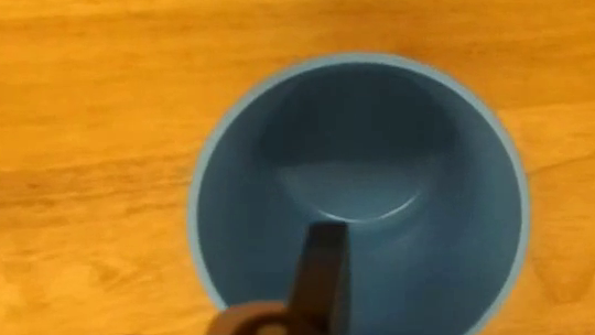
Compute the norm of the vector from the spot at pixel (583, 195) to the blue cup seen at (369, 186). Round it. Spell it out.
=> Seven centimetres
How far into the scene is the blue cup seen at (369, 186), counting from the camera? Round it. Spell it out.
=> Twenty-seven centimetres
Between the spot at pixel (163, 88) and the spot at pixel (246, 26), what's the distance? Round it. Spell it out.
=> Three centimetres
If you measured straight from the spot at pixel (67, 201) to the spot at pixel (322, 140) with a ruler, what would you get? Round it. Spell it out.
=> Nine centimetres
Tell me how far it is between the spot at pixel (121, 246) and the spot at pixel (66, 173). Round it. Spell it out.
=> Three centimetres
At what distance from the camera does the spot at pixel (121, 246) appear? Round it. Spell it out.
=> Twenty-eight centimetres
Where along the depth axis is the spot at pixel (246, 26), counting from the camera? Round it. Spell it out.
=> Twenty-six centimetres
